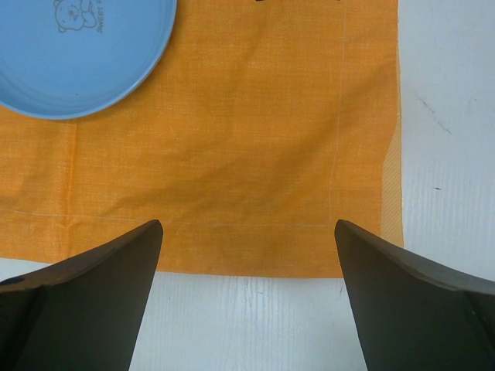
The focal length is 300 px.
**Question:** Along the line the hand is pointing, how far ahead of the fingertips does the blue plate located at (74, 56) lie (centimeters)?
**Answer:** 18.1 cm or so.

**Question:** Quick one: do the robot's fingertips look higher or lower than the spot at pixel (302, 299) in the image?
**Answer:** The robot's fingertips are higher in the image.

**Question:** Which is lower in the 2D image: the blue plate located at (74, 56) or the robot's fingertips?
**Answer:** The robot's fingertips are lower in the 2D image.

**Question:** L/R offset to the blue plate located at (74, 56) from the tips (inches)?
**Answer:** Roughly 6.1 in left for the blue plate located at (74, 56).

